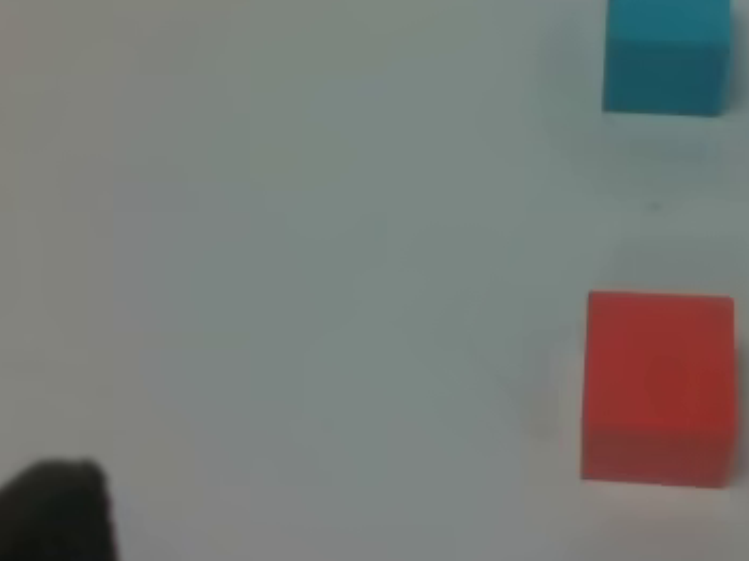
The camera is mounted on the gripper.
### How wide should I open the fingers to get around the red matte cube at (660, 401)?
40 mm

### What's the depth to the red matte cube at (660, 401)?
343 mm

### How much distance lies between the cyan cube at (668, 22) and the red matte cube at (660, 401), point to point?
131 mm

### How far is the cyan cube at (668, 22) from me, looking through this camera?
416 mm

